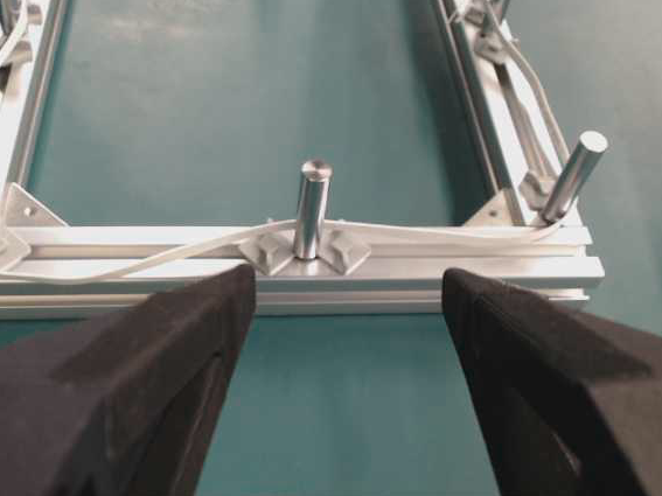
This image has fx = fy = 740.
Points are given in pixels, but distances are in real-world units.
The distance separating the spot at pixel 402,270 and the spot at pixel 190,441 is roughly 21.7 cm.
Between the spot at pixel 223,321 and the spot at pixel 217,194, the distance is 25.6 cm.
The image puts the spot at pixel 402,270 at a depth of 33.7 cm.
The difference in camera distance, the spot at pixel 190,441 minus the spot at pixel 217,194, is -26.1 cm.
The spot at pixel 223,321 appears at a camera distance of 14.0 cm.
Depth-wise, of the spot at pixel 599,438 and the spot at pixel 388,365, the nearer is the spot at pixel 599,438.
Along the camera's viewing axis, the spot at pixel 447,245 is 34.7 cm out.
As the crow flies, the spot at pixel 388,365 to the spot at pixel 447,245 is 6.2 cm.
